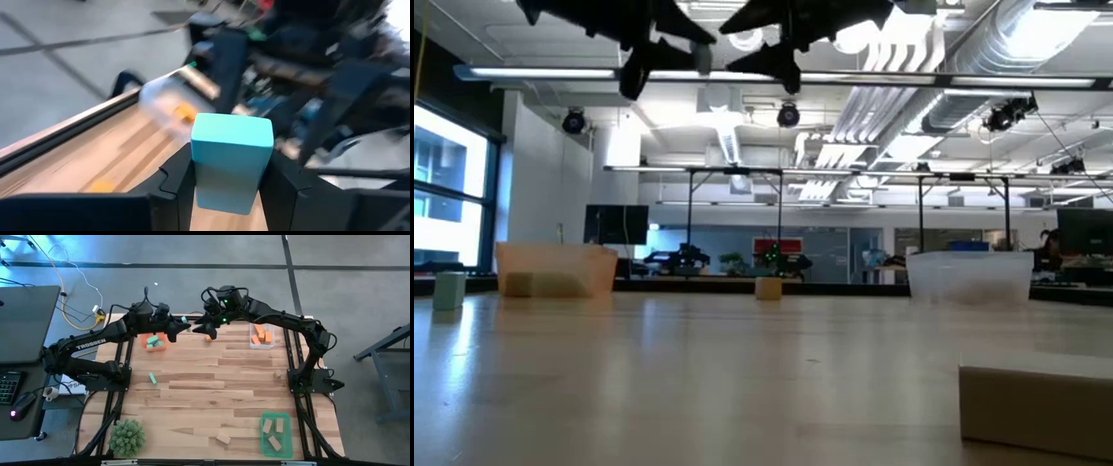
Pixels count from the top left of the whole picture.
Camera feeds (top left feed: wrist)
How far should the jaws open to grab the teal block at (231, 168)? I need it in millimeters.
30
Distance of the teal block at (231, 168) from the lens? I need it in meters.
0.082
